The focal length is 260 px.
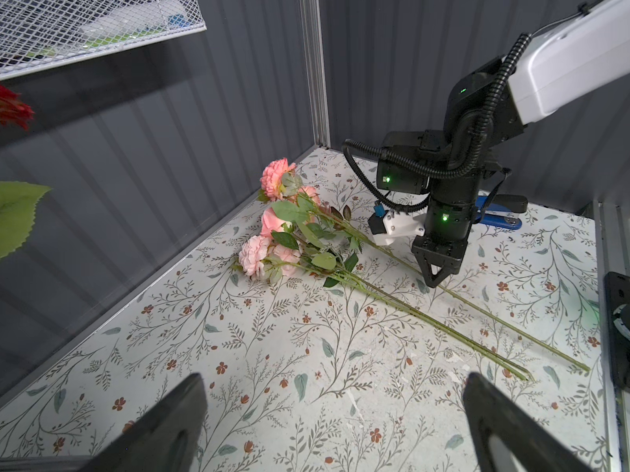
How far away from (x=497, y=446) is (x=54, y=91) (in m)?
0.562

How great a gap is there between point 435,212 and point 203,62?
502 mm

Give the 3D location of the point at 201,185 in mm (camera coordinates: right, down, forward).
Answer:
(-250, -105, 607)

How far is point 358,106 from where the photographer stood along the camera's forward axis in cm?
75.8

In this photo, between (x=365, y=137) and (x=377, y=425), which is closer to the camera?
(x=377, y=425)

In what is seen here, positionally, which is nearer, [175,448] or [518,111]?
[175,448]

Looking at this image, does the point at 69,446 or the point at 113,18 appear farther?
the point at 69,446

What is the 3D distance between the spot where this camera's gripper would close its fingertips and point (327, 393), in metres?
0.314

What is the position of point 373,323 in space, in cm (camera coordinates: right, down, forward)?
(9.7, 13.4, 42.7)

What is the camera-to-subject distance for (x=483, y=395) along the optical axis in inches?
3.12

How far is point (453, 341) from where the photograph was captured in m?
0.390

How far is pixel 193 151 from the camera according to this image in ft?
1.861

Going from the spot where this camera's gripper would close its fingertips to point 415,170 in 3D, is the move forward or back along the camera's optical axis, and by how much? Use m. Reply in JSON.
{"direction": "forward", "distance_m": 0.200}

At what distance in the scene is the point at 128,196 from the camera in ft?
1.638

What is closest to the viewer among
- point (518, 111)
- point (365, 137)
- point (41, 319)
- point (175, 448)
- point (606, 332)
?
point (175, 448)

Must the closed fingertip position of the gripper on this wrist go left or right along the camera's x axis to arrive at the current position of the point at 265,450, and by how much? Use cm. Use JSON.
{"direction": "left", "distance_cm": 6.6}

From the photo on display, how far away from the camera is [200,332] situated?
18.00 inches

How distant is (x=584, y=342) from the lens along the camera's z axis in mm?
362

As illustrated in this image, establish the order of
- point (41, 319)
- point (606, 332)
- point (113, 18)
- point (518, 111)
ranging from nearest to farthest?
point (518, 111) < point (113, 18) < point (606, 332) < point (41, 319)

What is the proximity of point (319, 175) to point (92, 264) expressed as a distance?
1.685 feet

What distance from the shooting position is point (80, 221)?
1.493ft

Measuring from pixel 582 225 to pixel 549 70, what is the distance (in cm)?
47.0

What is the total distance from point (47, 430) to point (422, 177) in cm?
59.0

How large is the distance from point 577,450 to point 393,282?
0.958ft

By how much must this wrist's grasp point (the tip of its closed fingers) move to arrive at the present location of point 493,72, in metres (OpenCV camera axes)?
(0.165, -0.197, 0.146)

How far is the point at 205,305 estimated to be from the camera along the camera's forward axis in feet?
1.614

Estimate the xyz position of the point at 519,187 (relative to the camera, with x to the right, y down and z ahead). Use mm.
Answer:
(510, -114, 624)
